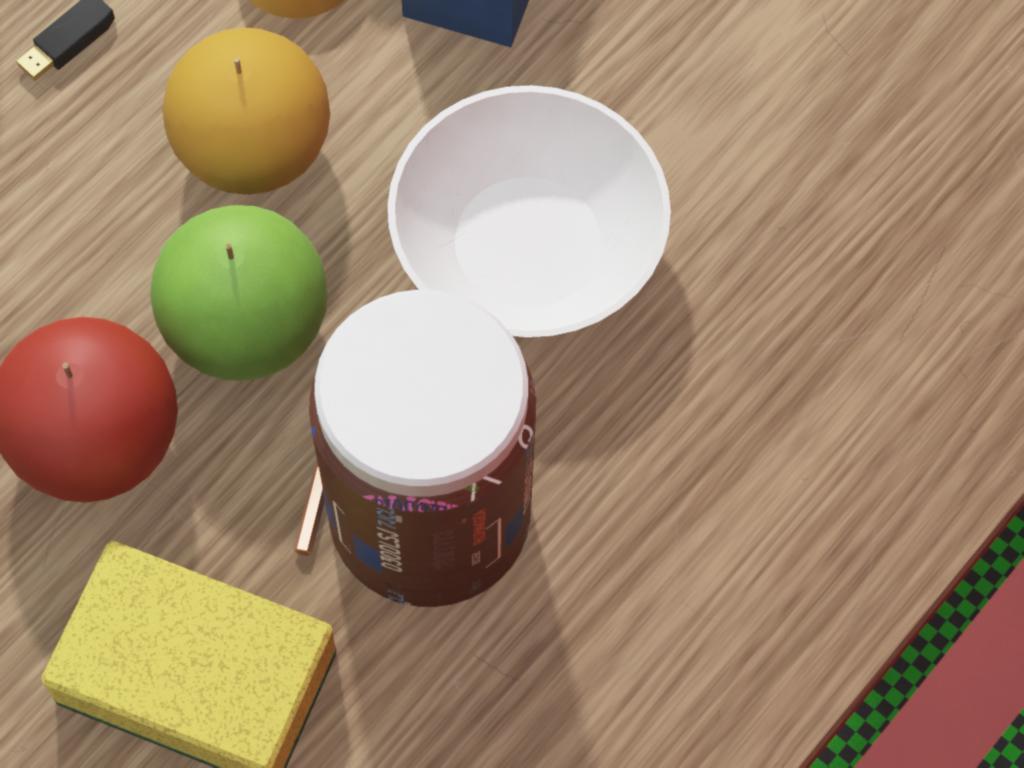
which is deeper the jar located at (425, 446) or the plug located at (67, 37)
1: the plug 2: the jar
1
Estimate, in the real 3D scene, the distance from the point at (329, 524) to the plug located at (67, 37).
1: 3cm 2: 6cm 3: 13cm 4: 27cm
4
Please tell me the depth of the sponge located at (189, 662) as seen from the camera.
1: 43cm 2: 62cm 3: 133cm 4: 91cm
4
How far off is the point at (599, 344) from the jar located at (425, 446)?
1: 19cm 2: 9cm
1
